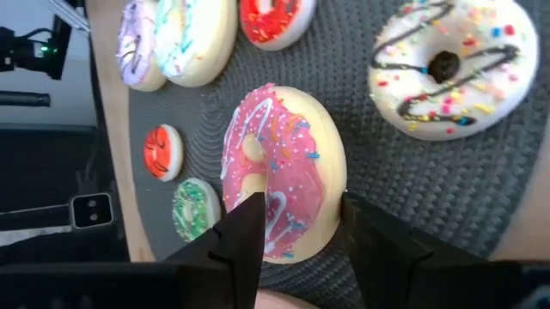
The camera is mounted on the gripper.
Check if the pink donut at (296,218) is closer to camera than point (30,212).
Yes.
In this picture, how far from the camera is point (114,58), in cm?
38.1 cm.
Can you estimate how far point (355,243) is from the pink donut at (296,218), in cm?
2.4 cm.
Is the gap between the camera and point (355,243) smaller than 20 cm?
Yes.
